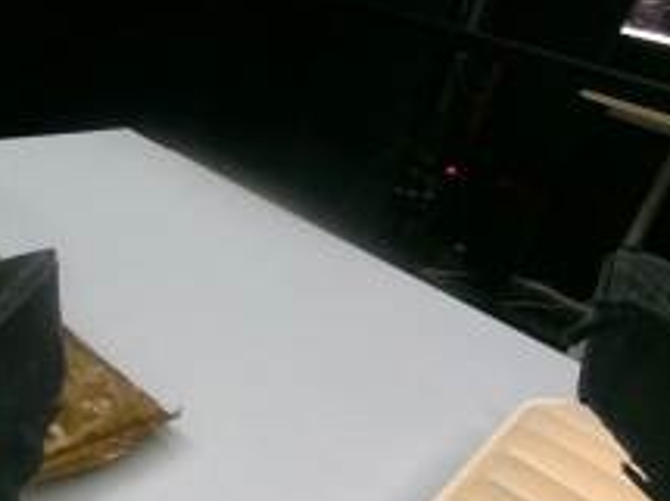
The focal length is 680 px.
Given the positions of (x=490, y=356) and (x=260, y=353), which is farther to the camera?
(x=490, y=356)

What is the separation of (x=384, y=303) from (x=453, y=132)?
1604 mm

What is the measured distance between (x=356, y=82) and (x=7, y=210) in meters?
1.473

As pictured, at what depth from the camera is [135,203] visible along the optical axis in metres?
0.584

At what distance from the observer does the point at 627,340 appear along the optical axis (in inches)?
3.69

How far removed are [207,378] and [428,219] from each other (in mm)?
1747

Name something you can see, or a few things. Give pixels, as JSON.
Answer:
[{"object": "packet", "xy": [67, 396]}]

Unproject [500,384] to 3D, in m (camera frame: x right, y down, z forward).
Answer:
(0.111, 0.092, 0.477)

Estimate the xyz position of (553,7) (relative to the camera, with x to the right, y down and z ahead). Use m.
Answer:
(0.578, -0.652, 1.902)

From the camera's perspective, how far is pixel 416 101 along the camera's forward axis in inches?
72.17

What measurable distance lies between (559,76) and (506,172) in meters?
1.002

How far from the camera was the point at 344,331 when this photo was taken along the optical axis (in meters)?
0.486

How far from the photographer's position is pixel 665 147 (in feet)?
6.183

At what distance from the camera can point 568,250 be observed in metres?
2.065

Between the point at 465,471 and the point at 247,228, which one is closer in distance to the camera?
the point at 465,471

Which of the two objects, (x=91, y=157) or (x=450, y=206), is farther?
(x=450, y=206)

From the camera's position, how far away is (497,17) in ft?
6.398

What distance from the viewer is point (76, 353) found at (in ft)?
1.087
